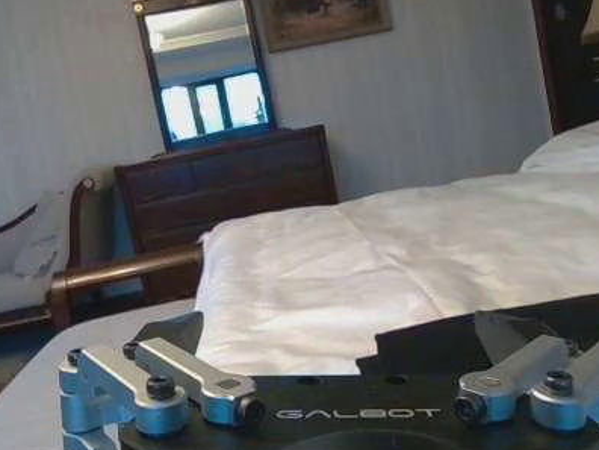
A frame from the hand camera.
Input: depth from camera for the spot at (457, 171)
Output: About 151.6 inches.
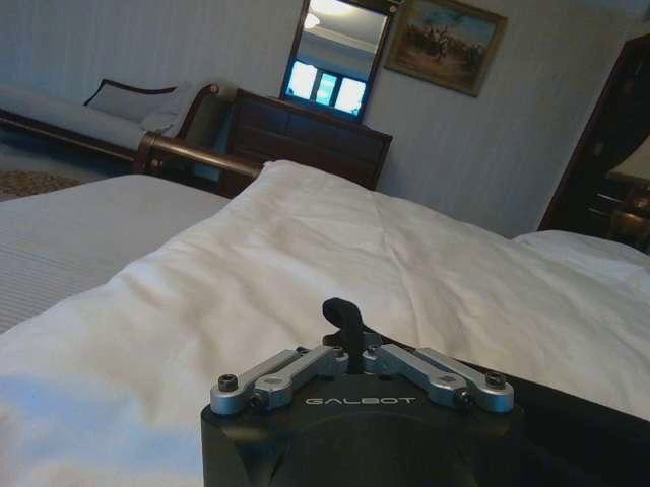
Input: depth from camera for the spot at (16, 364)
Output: About 8.5 inches.
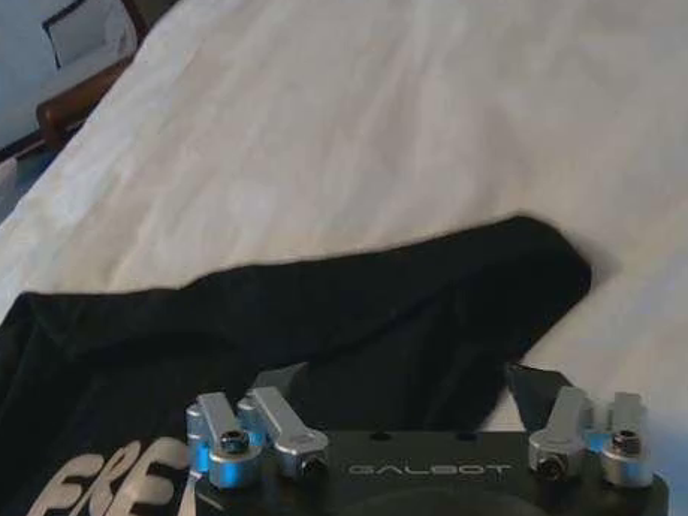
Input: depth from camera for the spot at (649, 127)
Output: About 12.5 inches.
